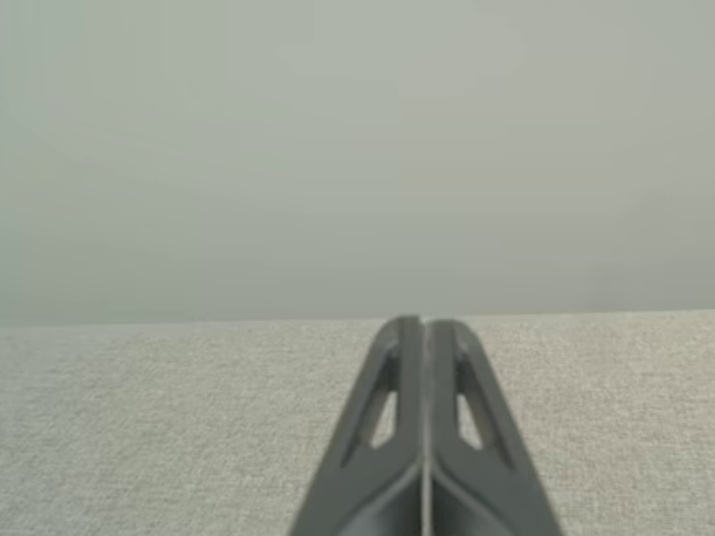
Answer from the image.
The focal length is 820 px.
What depth would a depth sensor at the camera report for the spot at pixel (19,210) (millimeters)? Return JSON. Answer: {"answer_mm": 750}
Give me the range from the camera to the spot at pixel (581,285). I need it in millimeters. Return JSON. Answer: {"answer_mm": 642}
What is the distance between the camera and the spot at pixel (45,291) (millimeters)? Return JSON. Answer: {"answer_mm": 789}
Estimate the distance that separates the spot at pixel (596,187) and the spot at pixel (45,291). I need it in millimeters. Return JSON. Answer: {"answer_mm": 519}
Checking: how far is the spot at pixel (596,187) from my camera right now (millimeters)? Return JSON. Answer: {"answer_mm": 601}
